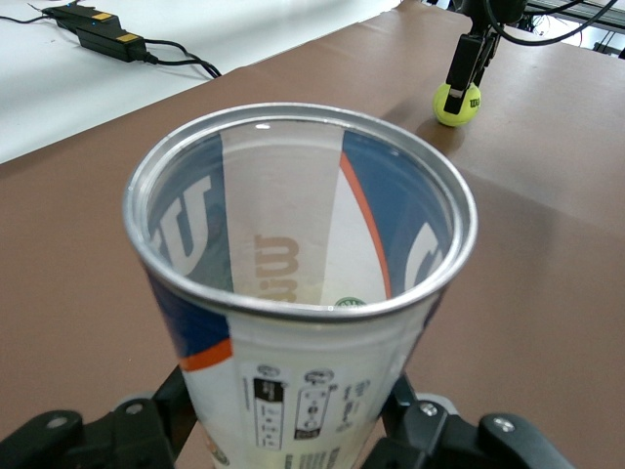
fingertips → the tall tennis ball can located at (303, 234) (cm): 6.5
